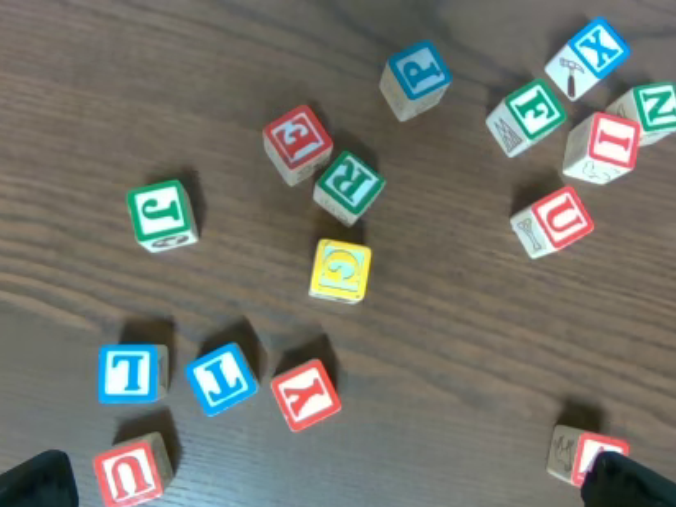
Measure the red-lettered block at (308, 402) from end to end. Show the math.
Physical span: about 3.1 cm
Edge pixels: (294, 370), (318, 422)
Span in pixels = sqrt((318 - 294)^2 + (422 - 370)^2) = 57 px
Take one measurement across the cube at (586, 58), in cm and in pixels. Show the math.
Physical span: about 3.1 cm
Edge pixels: (570, 39), (603, 78)
Span in pixels = sqrt((603 - 570)^2 + (78 - 39)^2) = 51 px
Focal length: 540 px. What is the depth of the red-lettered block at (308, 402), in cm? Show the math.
Depth = focal length * physical span / span in pixels = 540 * 3.1 / 57 = 29.4 cm
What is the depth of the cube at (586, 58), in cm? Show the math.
Depth = focal length * physical span / span in pixels = 540 * 3.1 / 51 = 32.8 cm
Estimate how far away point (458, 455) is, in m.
0.320
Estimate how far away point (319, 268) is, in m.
0.294
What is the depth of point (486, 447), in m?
0.322
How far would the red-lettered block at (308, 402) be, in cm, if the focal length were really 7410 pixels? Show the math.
Depth = focal length * physical span / span in pixels = 7410 * 3.1 / 57 = 403.0 cm
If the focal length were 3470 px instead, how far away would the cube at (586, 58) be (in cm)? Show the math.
Depth = focal length * physical span / span in pixels = 3470 * 3.1 / 51 = 210.9 cm
